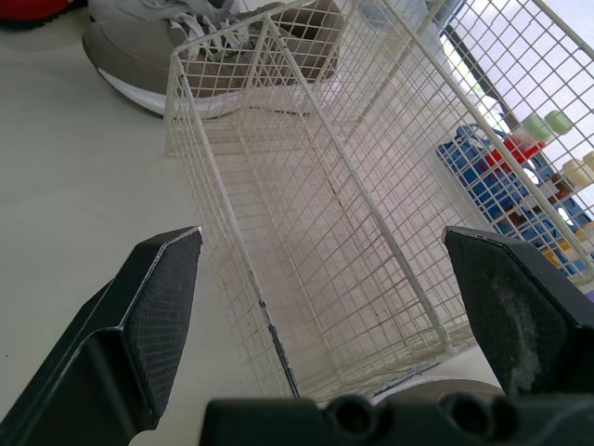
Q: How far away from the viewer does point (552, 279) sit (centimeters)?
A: 6.6 cm
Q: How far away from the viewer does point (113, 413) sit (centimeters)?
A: 6.1 cm
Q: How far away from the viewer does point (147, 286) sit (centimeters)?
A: 6.7 cm
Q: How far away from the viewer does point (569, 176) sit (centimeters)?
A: 40.4 cm
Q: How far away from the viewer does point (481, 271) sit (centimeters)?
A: 8.2 cm
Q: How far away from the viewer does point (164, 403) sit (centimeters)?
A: 7.1 cm
